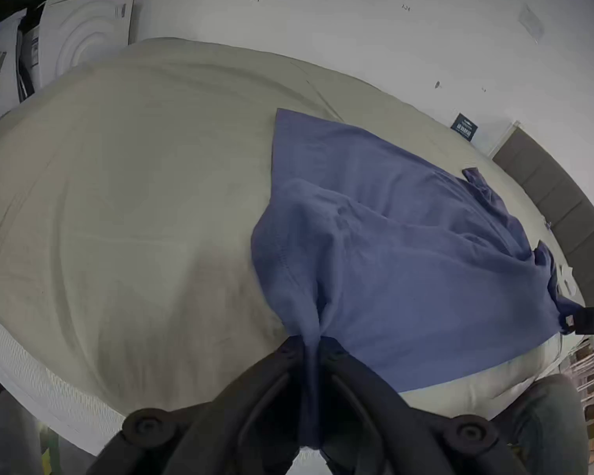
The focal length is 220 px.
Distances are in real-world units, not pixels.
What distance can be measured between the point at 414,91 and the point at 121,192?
128.6 cm

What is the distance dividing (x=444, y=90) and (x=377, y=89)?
1.382 feet

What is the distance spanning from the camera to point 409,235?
190mm

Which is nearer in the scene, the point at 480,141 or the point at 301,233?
the point at 301,233

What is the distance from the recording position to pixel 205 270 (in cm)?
13.1

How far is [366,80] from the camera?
2.939 feet

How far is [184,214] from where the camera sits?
150mm

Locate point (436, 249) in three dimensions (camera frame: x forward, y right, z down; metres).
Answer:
(0.190, 0.136, 0.011)

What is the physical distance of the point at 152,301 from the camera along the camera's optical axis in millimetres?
109

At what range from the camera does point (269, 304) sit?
0.129 meters

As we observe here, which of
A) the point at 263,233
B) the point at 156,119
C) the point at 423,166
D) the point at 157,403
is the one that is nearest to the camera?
the point at 157,403

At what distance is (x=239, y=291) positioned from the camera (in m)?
0.130

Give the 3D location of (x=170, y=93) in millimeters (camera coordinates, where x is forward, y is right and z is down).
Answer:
(258, -195, -218)

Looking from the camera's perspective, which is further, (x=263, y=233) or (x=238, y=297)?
(x=263, y=233)

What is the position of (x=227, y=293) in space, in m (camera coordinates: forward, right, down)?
(0.127, -0.042, 0.033)

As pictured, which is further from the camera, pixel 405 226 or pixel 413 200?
pixel 413 200

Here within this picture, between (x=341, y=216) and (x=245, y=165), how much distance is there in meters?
0.101

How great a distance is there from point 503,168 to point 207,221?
1541mm

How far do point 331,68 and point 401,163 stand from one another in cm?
92.7

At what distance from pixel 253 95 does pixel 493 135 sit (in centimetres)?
153.5

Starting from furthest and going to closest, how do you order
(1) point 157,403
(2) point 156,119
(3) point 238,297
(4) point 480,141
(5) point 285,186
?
(4) point 480,141
(2) point 156,119
(5) point 285,186
(3) point 238,297
(1) point 157,403

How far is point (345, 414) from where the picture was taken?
61 millimetres

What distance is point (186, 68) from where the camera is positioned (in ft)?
1.123
